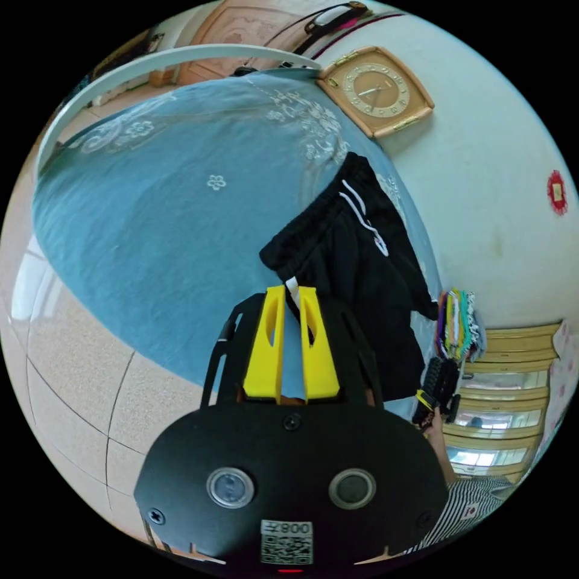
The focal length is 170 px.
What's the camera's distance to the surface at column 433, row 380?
Around 0.607 metres.
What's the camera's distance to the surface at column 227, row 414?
Around 0.048 metres.
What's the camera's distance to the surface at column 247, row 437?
Around 0.042 metres.
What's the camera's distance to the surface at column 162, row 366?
Around 0.134 metres.
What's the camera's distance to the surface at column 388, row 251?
Around 0.376 metres.
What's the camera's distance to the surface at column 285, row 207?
Around 0.217 metres.
